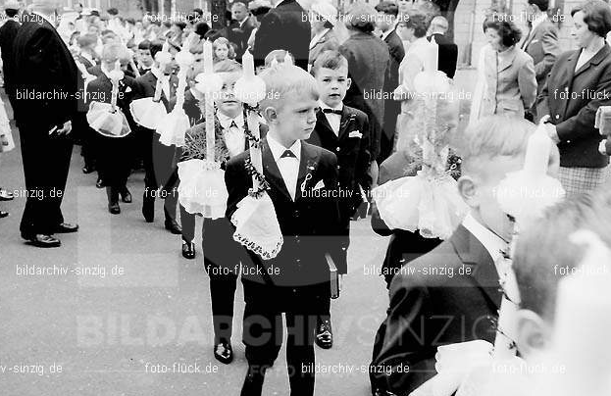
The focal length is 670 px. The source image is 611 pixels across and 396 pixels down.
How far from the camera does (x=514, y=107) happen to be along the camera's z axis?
374cm

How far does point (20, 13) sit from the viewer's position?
17.4ft

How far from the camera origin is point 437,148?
2.22 meters

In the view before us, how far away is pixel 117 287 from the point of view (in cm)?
415

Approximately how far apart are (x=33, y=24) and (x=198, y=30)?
504 centimetres

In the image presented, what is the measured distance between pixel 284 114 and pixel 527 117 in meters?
2.91

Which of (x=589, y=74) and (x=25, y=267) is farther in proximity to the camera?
(x=25, y=267)

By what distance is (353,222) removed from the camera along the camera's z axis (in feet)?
18.4

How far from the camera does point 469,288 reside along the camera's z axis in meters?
1.55

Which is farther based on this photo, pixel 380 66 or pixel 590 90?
pixel 380 66

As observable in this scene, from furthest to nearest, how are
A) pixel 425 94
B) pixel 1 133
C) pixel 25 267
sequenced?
pixel 1 133, pixel 25 267, pixel 425 94

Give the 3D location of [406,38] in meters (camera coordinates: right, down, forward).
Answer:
(1.07, -1.69, 7.10)

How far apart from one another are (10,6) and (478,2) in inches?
443

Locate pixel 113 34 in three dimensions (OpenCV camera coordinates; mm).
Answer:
(-2330, -1979, 8024)

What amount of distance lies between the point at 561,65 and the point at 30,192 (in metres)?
3.70

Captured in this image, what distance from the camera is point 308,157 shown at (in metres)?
2.53

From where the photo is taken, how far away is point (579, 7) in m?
4.46

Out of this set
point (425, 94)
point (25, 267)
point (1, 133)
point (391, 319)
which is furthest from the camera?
point (1, 133)

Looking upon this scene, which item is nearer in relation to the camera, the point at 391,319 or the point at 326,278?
the point at 391,319

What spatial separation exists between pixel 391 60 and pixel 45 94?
10.7 feet

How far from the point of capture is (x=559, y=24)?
8.96m

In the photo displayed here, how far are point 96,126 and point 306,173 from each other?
3.61 meters

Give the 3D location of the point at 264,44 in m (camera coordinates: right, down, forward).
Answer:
(-0.26, -0.95, 4.12)
